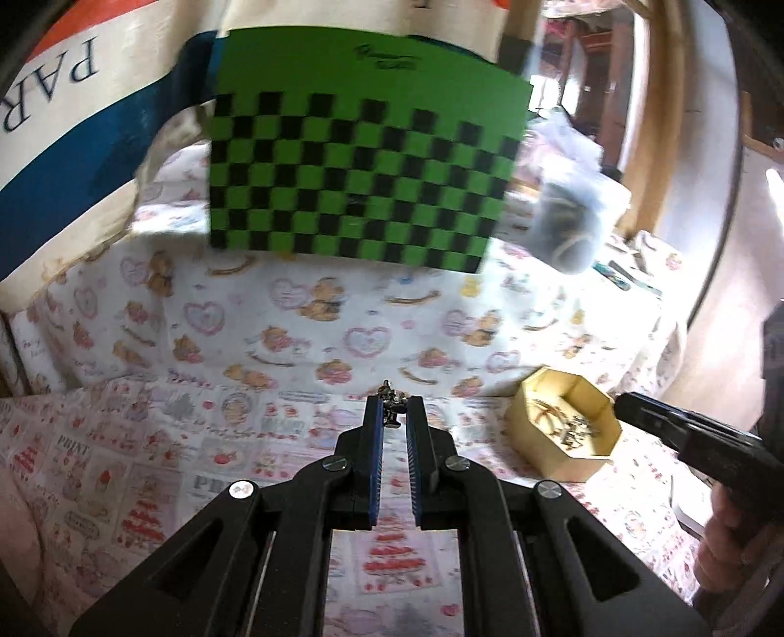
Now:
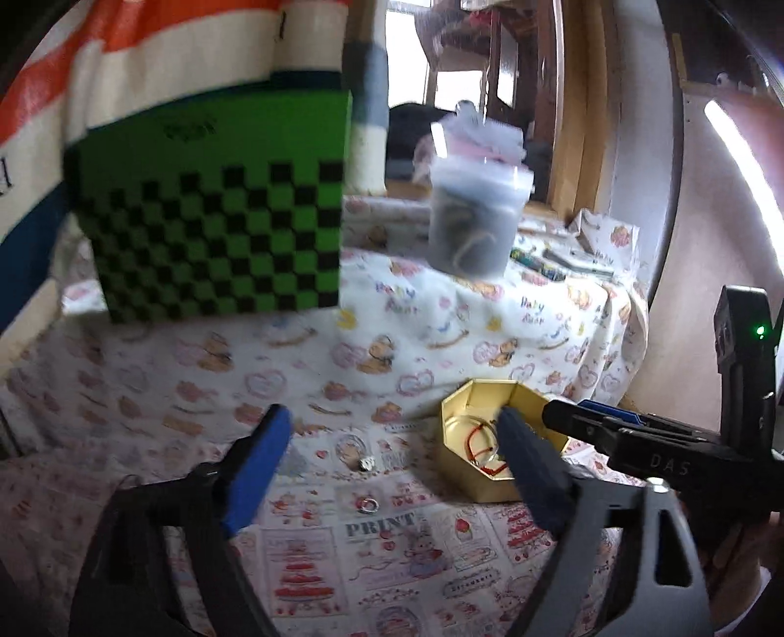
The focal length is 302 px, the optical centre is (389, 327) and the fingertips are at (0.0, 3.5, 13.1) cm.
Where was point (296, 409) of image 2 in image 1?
[386, 372]
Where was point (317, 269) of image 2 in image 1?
[475, 234]
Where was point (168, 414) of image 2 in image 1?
[237, 362]
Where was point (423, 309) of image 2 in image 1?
[532, 292]
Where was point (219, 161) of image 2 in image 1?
[412, 100]
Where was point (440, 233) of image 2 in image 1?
[545, 227]
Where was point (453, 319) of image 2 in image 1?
[551, 306]
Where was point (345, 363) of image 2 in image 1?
[453, 331]
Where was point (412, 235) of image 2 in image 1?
[509, 223]
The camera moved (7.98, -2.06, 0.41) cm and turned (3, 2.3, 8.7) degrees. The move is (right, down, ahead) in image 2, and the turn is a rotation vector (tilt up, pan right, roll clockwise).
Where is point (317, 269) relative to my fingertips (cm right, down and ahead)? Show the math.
Same point in image 1: (475, 234)
Lens distortion: small
With the camera's turn undone = (475, 234) rotated by (-3, -2.3, -8.7) degrees = (447, 241)
Shift in x = 447 − 317 = 130 px
Pixels from centre = 447 − 389 = 58 px
Depth = (focal length × move right − pixels from centre × move ahead) ÷ shift = (302 × 7.98 − 58 × 0.41) ÷ 130 = (2409.96 − 23.78) ÷ 130 = 2386.18 ÷ 130 = 18.4 cm
Right of the camera ≈ -4.5 cm
Down from the camera ≈ -3.7 cm
Offset = (right, down, depth) − fingertips = (-4.5, -3.7, 18.4) − (0.0, 3.5, 13.1) = (-4.5, -7.2, 5.3) cm
Would closing now pinch that exact spot? no
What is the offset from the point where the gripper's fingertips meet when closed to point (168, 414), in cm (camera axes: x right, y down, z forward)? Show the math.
Same point in image 1: (237, 362)
Lens distortion: too large to triangulate
Depth ≈ 22.3 cm
Right of the camera ≈ -21.2 cm
Down from the camera ≈ 8.4 cm
Offset = (right, down, depth) − fingertips = (-21.2, 8.4, 22.3) − (0.0, 3.5, 13.1) = (-21.2, 4.9, 9.2) cm
Would closing now pinch that exact spot? no
